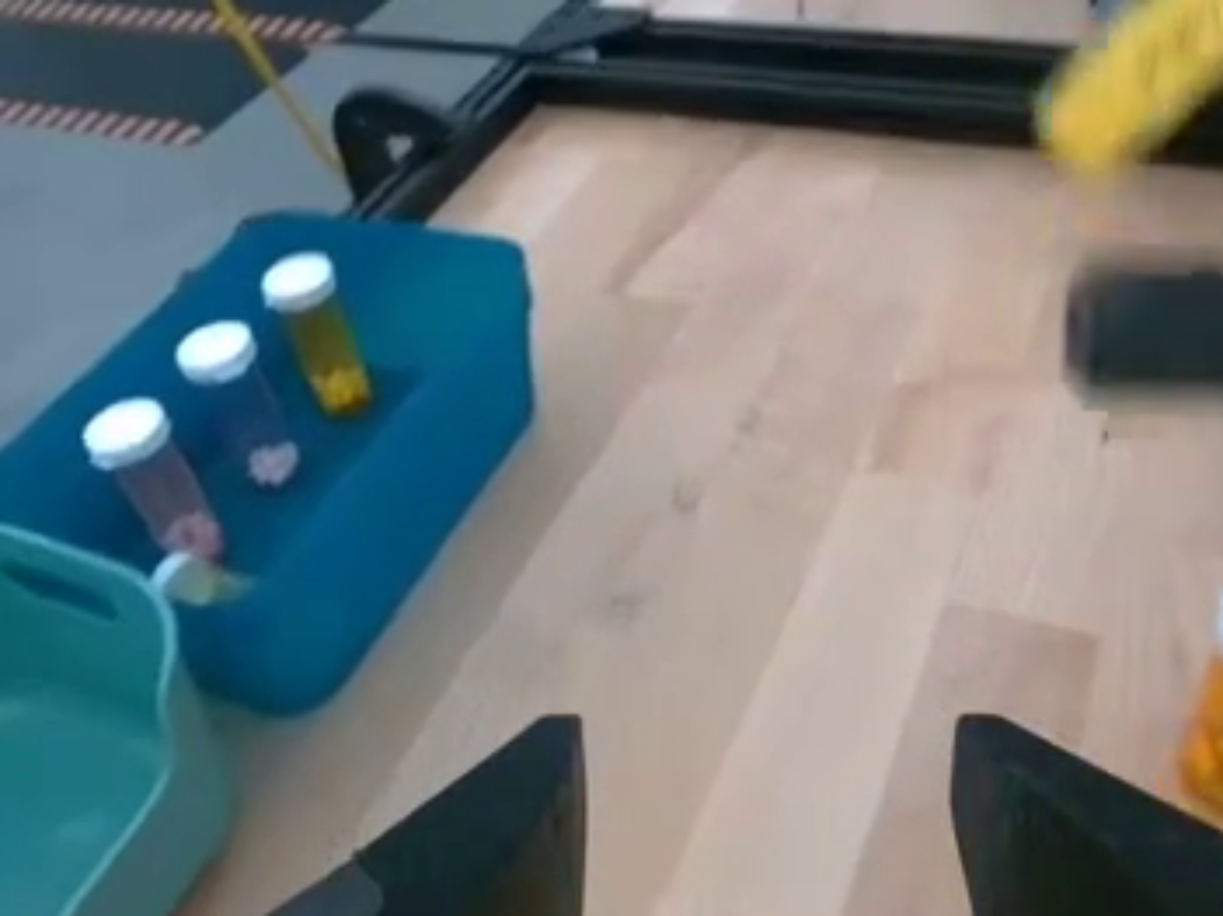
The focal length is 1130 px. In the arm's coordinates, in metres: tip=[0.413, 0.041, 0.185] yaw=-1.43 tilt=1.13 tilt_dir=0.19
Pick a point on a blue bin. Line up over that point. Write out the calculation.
Blue bin: pixel (332, 534)
Spot straight below the gripper: below the picture
Offset right in the picture ≈ -0.125 m
Offset up in the picture ≈ 0.180 m
Picture right, in the arm's axes = (cos(yaw), sin(yaw)) = (cos(-1.43), sin(-1.43)) = (0.140, -0.990)
Picture up, in the arm's axes = (-sin(yaw), cos(yaw)) = (0.990, 0.140)
Move = offset right × picture right + offset up × picture up = -0.125 × (0.140, -0.990) + 0.180 × (0.990, 0.140) = (0.161, 0.149) m
Goal = tip + move = (0.413, 0.041) + (0.161, 0.149) = (0.574, 0.190) m
Distance to move = √(0.161² + 0.149²) = 0.219 m
Already lined up (within 0.02 m)? 0.219 ≥ 0.02, so no
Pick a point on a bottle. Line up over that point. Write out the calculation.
Bottle: pixel (217, 356)
Spot straight below the gripper: below the picture
Offset right in the picture ≈ -0.181 m
Offset up in the picture ≈ 0.262 m
Picture right, in the arm's axes = (cos(yaw), sin(yaw)) = (cos(-1.43), sin(-1.43)) = (0.140, -0.990)
Picture up, in the arm's axes = (-sin(yaw), cos(yaw)) = (0.990, 0.140)
Move = offset right × picture right + offset up × picture up = -0.181 × (0.140, -0.990) + 0.262 × (0.990, 0.140) = (0.234, 0.216) m
Goal = tip + move = (0.413, 0.041) + (0.234, 0.216) = (0.647, 0.257) m
Distance to move = √(0.234² + 0.216²) = 0.318 m
Already lined up (within 0.02 m)? 0.318 ≥ 0.02, so no
